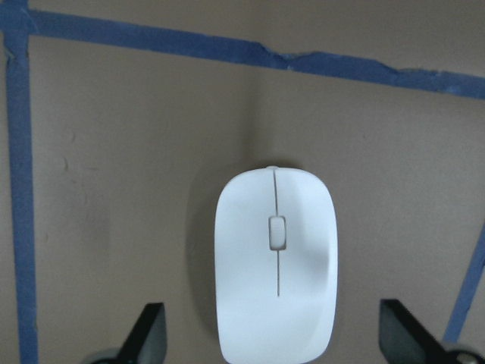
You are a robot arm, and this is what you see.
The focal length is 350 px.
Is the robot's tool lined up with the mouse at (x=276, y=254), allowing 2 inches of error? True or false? True.
